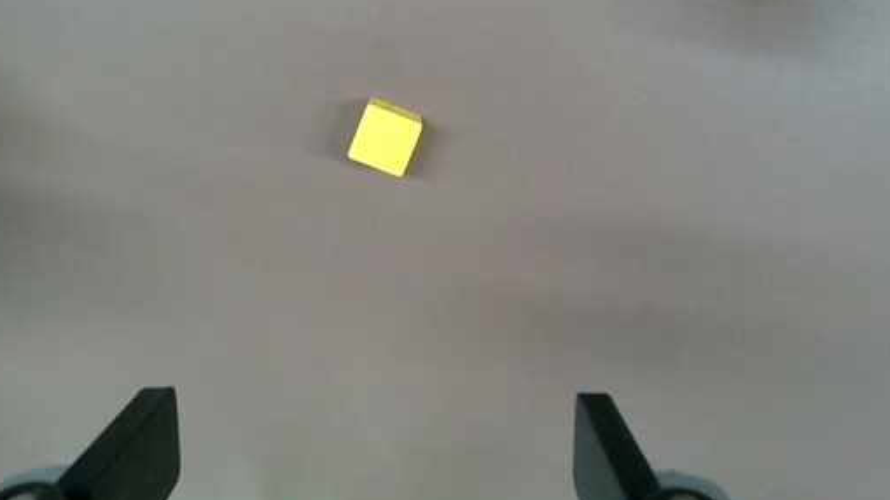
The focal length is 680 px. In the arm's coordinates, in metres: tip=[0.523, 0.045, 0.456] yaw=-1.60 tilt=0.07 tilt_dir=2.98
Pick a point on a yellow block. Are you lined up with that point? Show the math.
Yellow block: at (385, 138)
Spot straight below the gripper: (414, 143)
Offset right in the image ≈ -0.024 m
Offset up in the image ≈ 0.004 m
Image right, in the arm's axes = (cos(yaw), sin(yaw)) = (cos(-1.60), sin(-1.60)) = (-0.029, -1.000)
Image up, in the arm's axes = (-sin(yaw), cos(yaw)) = (1.000, -0.029)
Move = offset right × image right + offset up × image up = -0.024 × (-0.029, -1.000) + 0.004 × (1.000, -0.029) = (0.005, 0.024) m
New position = tip + move = (0.523, 0.045) + (0.005, 0.024) = (0.528, 0.069) m
Length of the move = √(0.005² + 0.024²) = 0.025 m
Lined up (within 0.02 m)? 0.025 ≥ 0.02, so no
